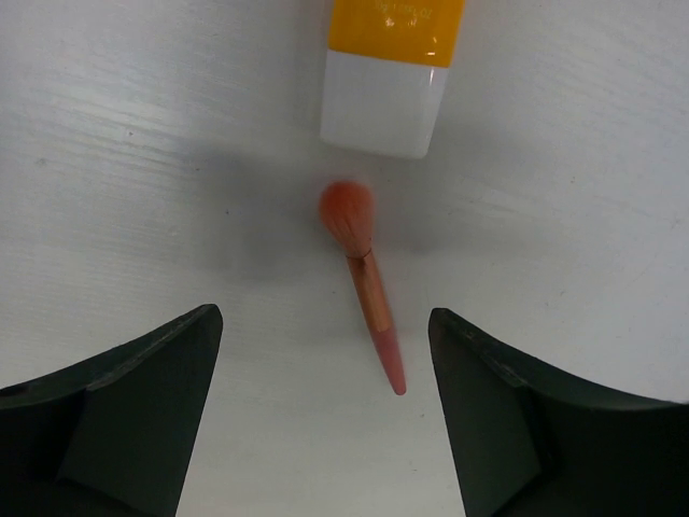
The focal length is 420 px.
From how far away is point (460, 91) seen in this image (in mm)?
135

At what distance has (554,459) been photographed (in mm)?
62

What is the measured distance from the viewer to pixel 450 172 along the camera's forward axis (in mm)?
151

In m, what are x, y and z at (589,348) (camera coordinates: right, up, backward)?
(0.128, -0.043, -0.215)

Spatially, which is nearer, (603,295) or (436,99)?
(436,99)

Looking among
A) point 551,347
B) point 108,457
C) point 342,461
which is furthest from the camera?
point 342,461

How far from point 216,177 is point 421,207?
74 millimetres

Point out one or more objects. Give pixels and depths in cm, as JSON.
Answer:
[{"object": "orange tube", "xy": [388, 75], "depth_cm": 11.4}, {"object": "pink brush", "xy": [366, 285], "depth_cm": 16.9}]

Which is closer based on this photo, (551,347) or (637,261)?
(637,261)

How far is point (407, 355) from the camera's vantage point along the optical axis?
20.3cm

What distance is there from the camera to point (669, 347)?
0.222 meters

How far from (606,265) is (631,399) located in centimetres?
13.6

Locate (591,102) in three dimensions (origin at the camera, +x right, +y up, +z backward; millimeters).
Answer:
(86, 55, -142)

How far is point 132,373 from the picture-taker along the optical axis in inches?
3.42

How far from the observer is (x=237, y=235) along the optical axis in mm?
156

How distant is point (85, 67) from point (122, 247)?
61mm

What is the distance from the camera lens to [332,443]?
0.237 m
